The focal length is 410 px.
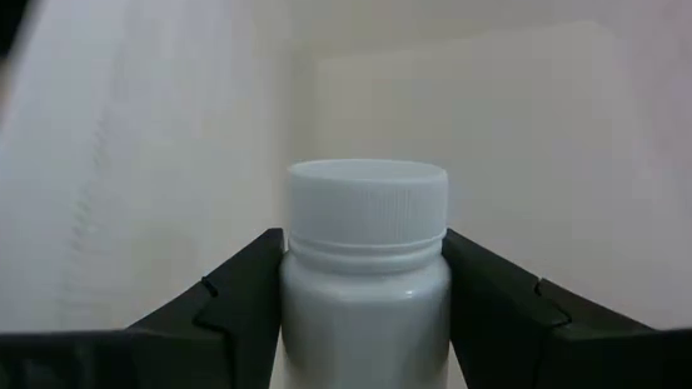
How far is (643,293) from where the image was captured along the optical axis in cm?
25.4

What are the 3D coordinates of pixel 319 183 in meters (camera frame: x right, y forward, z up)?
(-0.005, 0.082, 0.002)

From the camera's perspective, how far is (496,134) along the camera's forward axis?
0.976 ft

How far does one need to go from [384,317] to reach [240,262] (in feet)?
0.100

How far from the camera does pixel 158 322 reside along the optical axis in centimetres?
6.0

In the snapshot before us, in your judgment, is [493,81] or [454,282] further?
[493,81]

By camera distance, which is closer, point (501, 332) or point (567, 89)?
point (501, 332)

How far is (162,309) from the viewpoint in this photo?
6.4 centimetres

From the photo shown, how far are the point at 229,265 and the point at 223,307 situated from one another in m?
0.017

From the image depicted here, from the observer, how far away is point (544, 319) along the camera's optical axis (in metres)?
0.065

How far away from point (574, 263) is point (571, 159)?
0.073 metres

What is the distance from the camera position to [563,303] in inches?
2.75

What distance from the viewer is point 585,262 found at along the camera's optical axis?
0.264 meters

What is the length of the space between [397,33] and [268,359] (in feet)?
0.955

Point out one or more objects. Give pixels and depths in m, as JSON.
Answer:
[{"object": "ribbed cap", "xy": [367, 203], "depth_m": 0.080}, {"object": "tiny white bottle", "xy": [367, 322], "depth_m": 0.080}]

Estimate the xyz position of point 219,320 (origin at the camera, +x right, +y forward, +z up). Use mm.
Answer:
(-19, 61, -19)

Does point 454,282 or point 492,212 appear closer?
point 454,282

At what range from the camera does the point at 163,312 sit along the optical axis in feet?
0.208
